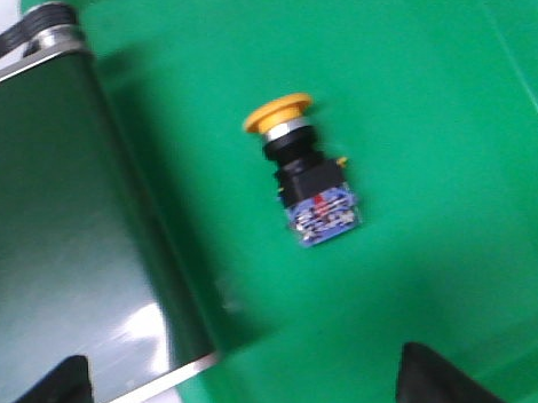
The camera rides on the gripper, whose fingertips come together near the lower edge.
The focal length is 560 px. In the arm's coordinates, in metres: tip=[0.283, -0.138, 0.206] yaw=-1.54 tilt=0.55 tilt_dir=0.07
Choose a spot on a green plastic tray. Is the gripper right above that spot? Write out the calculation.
Green plastic tray: pixel (461, 91)
Going straight down, the gripper lands at: (262, 364)
Gap right in the picture ≈ 0.118 m
Gap up in the picture ≈ 0.148 m
Picture right, in the arm's axes = (cos(yaw), sin(yaw)) = (cos(-1.54), sin(-1.54)) = (0.031, -1.000)
Picture up, in the arm's axes = (-sin(yaw), cos(yaw)) = (1.000, 0.031)
Move = gap right * picture right + gap up * picture up = 0.118 * (0.031, -1.000) + 0.148 * (1.000, 0.031) = (0.152, -0.113) m
Target = tip + move = (0.283, -0.138) + (0.152, -0.113) = (0.435, -0.251) m
Distance to move = sqrt(0.152^2 + (-0.113)^2) = 0.189 m
Lined up (within 0.02 m)? 0.189 >= 0.02, so no
